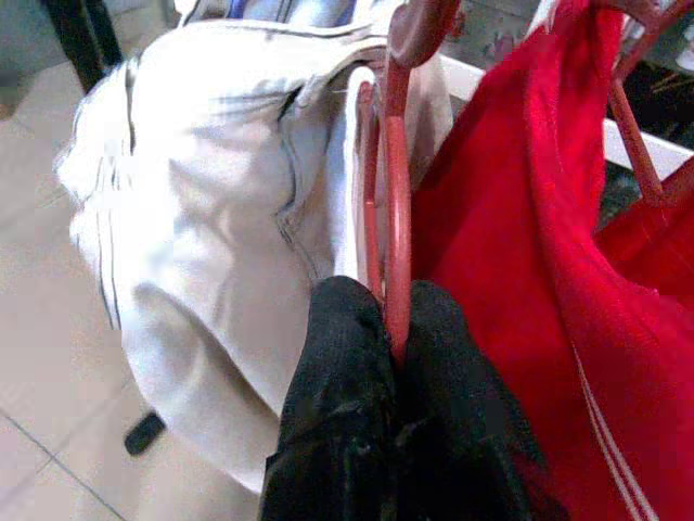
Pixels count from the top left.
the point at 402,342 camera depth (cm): 7
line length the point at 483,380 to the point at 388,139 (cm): 5
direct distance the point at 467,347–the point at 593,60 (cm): 19
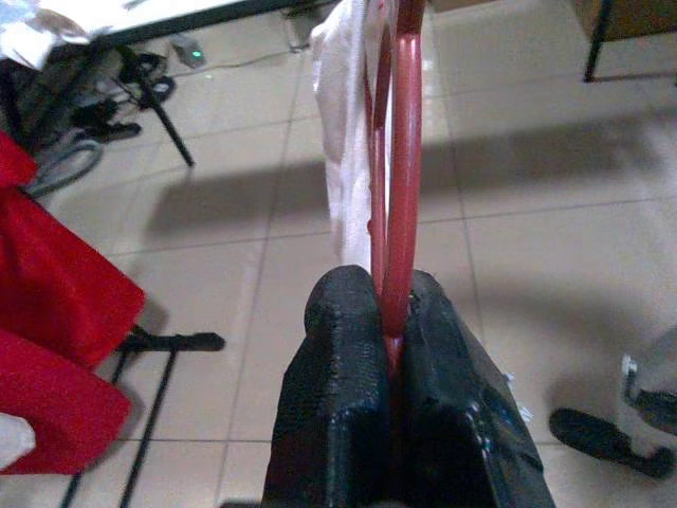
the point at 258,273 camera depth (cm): 111
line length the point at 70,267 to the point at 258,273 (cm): 45
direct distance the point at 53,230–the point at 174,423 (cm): 48
